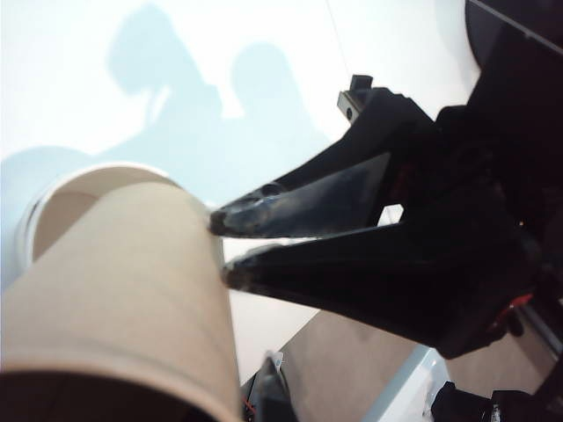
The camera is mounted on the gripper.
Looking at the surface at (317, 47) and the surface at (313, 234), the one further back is the surface at (317, 47).
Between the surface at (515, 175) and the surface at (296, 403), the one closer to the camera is the surface at (515, 175).
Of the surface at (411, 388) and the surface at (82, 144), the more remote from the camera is the surface at (411, 388).
